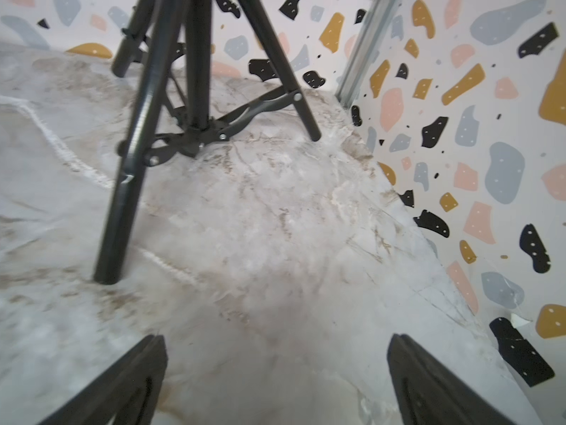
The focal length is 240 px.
Work out how far the point at (2, 381) is from the camera's viewpoint. In mm, please. Format: JSON

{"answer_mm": 121}

In terms of depth, which comes first from the camera: the point at (270, 233) or the point at (31, 375)? Format: JSON

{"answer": "point at (31, 375)"}

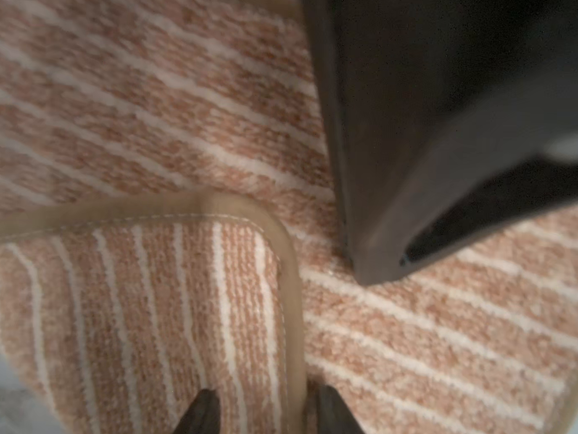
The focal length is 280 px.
Work out how far the point at (17, 87) is from the camera's viewpoint. In mm, please. Format: JSON

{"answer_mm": 88}

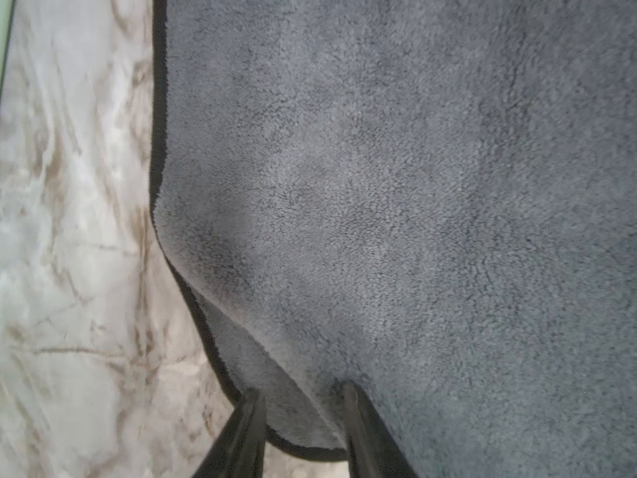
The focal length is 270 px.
Work out how far the point at (505, 441) is from the camera's viewpoint. In mm, please. Format: JSON

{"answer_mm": 98}

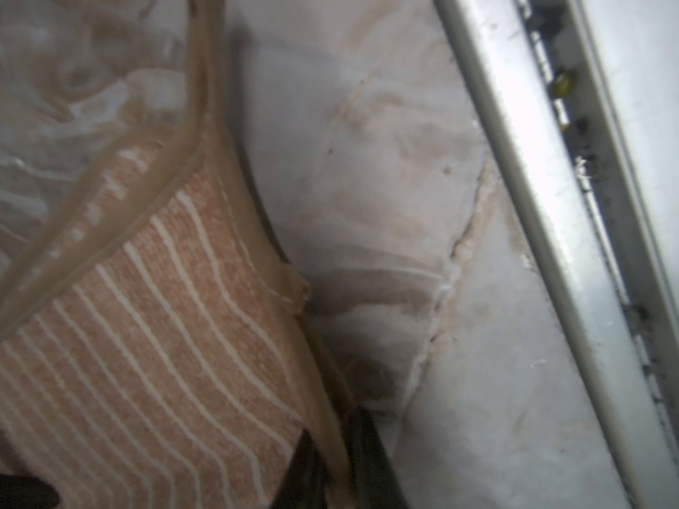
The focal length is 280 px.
Work out how far the point at (543, 224) is from the camera's viewpoint. In mm, please. Format: JSON

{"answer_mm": 65}

